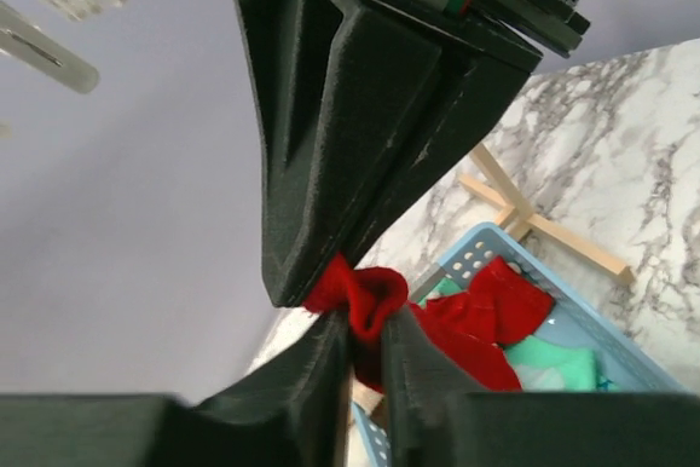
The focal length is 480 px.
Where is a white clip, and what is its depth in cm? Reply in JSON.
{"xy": [22, 40], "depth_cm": 19.7}
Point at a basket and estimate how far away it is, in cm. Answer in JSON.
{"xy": [643, 373], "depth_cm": 31.9}
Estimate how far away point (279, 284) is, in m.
0.127
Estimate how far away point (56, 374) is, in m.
0.578
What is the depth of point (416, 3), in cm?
8.4
